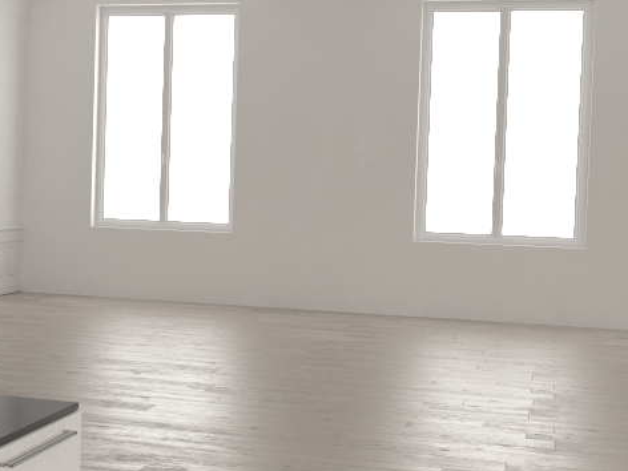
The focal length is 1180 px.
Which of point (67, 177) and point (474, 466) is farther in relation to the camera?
point (67, 177)

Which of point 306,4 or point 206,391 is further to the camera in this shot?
point 306,4

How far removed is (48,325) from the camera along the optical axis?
11.0 metres

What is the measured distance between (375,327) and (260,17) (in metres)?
3.85

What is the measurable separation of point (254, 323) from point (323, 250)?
1.75m

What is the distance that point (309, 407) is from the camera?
7653 millimetres

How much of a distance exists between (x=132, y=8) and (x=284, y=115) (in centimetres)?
229

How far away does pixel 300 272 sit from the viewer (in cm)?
1333

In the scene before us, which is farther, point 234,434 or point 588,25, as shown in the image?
point 588,25

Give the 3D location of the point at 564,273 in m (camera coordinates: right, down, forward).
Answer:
(2.62, 0.40, 12.78)

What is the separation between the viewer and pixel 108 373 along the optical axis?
857cm

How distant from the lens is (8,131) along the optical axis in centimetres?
1349

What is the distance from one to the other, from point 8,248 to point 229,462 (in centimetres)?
822

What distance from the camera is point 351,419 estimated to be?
289 inches

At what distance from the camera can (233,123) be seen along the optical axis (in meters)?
13.5

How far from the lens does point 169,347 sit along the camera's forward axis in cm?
996

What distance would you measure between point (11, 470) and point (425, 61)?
11.0 meters

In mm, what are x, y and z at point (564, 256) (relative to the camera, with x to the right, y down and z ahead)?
(2622, 215, 12779)

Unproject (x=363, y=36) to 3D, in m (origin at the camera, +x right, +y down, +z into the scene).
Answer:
(0.54, -2.19, 13.08)

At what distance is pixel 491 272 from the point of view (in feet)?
42.4

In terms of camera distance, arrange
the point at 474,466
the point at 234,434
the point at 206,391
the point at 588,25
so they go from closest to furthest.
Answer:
the point at 474,466 → the point at 234,434 → the point at 206,391 → the point at 588,25

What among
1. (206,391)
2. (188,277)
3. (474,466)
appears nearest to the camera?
(474,466)

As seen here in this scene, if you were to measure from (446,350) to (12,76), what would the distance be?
625 cm
